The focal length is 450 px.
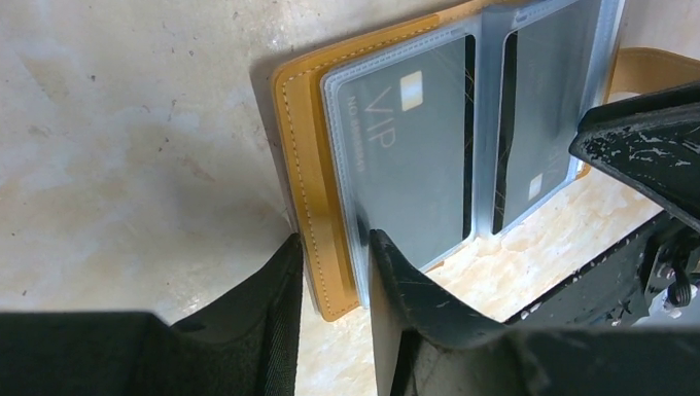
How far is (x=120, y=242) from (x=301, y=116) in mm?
60

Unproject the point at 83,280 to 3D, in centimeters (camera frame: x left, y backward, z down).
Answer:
(7.2, -11.8, 2.2)

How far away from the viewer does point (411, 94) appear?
0.444 feet

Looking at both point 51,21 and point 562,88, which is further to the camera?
point 562,88

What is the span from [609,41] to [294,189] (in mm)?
142

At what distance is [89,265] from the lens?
117 mm

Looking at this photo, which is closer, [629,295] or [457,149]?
[457,149]

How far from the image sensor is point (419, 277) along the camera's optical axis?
0.341 ft

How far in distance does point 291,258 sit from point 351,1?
73 millimetres

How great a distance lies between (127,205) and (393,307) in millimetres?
76

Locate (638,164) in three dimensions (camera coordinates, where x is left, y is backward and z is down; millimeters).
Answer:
(-110, -171, -13)

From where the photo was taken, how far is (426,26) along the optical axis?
5.25 inches

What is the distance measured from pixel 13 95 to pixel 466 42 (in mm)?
122

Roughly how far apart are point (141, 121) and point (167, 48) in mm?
19

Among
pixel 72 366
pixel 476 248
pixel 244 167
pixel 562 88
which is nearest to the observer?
pixel 72 366

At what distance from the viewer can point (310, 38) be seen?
12.1 cm

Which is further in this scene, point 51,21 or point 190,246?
point 190,246

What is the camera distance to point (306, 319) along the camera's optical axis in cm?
17.4

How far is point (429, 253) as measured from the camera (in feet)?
0.584

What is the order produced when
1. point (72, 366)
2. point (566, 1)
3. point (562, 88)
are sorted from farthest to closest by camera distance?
point (562, 88)
point (566, 1)
point (72, 366)

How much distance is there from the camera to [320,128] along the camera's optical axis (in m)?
0.126

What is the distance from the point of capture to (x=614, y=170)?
0.585 feet

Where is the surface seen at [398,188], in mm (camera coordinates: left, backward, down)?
(-16, -152, -3)
